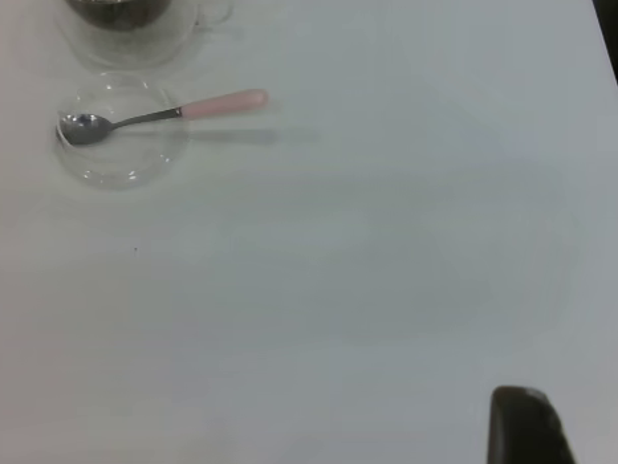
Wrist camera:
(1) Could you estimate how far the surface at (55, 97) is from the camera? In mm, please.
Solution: The camera is 571 mm from the surface at (55, 97).
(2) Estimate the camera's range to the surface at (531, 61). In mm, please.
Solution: 587 mm from the camera.
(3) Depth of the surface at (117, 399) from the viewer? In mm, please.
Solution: Roughly 472 mm from the viewpoint.
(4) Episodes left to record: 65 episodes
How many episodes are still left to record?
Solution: 65 episodes
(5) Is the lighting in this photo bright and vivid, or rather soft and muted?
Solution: The lighting is soft and muted, with fairly low contrast.
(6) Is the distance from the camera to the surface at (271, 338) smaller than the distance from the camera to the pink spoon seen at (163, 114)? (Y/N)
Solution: Y
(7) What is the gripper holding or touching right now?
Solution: Nothing that can be seen
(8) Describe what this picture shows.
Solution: A pale tabletop seen from above has a spoon with a pink handle resting on a small clear dish, part of a clear cup at the top edge, and a dark object at the lower right.
